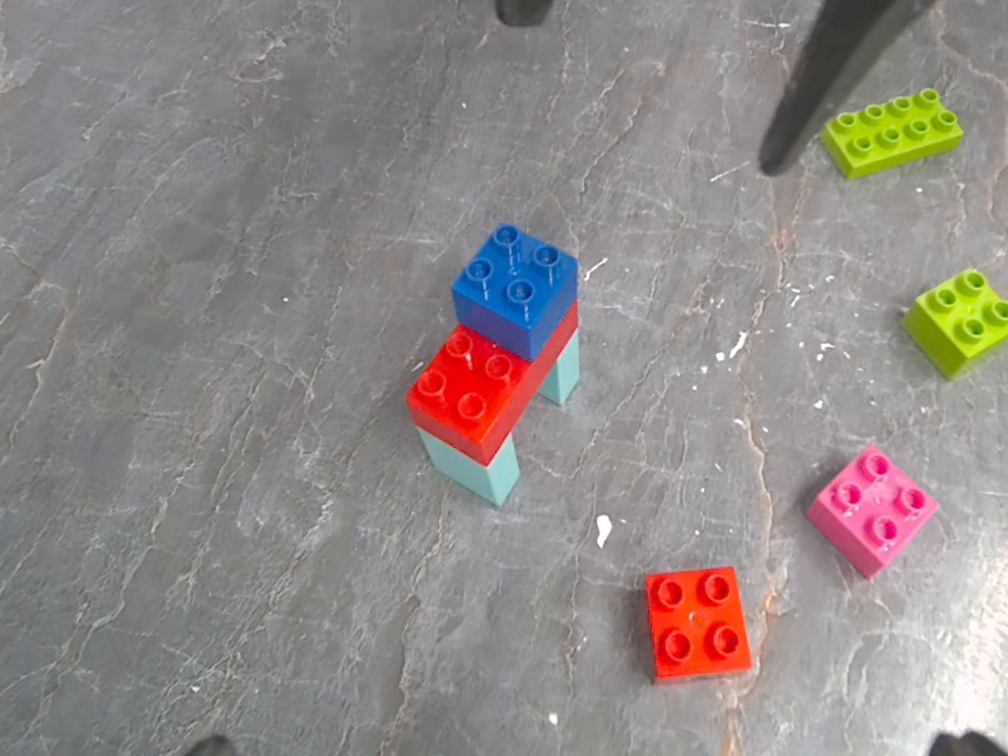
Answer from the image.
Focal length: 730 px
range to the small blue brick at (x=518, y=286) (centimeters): 24
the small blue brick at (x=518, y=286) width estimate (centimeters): 4
